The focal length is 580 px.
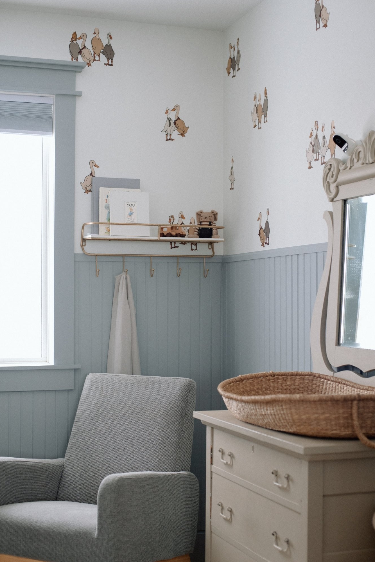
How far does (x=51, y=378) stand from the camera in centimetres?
270

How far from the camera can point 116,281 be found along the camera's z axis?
2.81m

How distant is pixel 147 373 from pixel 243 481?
123cm

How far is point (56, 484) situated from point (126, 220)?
1.21 meters

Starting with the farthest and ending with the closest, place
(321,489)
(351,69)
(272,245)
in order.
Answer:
(272,245), (351,69), (321,489)

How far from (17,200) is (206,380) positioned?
130 cm

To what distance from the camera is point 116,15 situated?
2793 millimetres

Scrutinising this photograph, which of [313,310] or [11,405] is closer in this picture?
[313,310]

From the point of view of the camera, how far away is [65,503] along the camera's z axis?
90.7 inches

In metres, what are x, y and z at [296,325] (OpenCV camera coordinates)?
(0.42, 0.17, 2.25)

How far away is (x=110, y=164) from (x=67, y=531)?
1.66m

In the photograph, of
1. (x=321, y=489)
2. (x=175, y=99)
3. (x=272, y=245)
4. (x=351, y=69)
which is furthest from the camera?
(x=175, y=99)

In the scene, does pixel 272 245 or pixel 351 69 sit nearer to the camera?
pixel 351 69

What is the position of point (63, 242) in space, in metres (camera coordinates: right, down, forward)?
(-0.58, -0.18, 2.74)

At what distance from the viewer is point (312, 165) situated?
2.16m

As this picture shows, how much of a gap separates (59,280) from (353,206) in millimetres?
1468

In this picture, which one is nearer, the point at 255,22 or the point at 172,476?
the point at 172,476

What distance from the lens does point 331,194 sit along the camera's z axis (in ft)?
6.27

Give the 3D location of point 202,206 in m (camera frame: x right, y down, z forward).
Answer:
(0.08, -0.38, 2.96)

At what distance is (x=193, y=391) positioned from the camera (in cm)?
241

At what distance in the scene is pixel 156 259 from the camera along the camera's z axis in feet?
9.47

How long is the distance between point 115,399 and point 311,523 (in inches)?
51.1

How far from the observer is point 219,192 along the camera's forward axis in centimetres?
300
